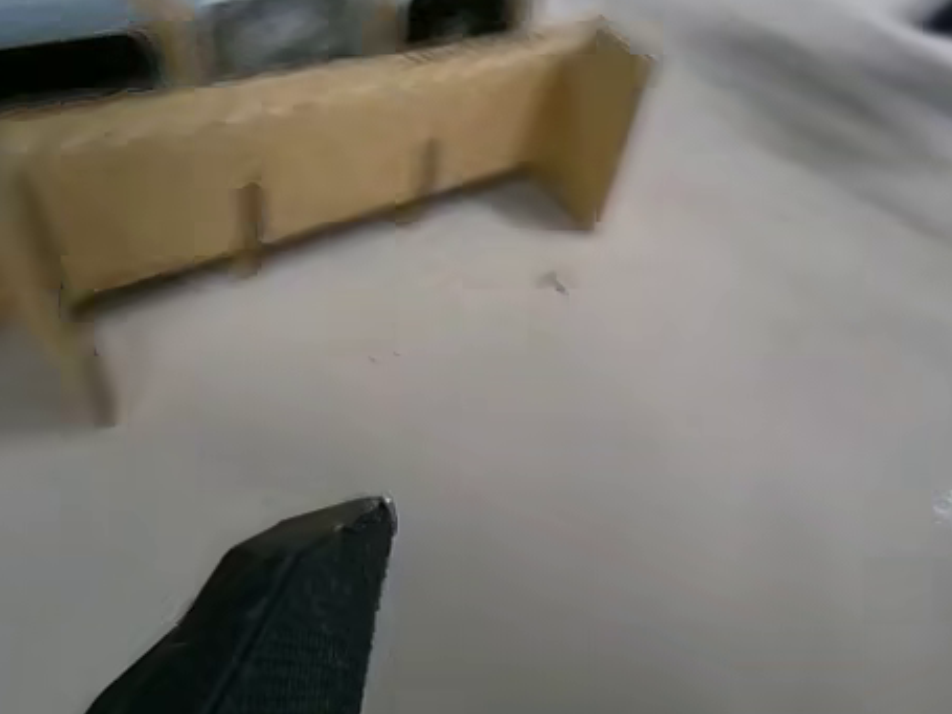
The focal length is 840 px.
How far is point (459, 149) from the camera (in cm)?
20.4
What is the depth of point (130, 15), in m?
0.15
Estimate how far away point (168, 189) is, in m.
0.15
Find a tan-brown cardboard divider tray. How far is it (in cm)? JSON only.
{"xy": [147, 185], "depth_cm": 14.8}
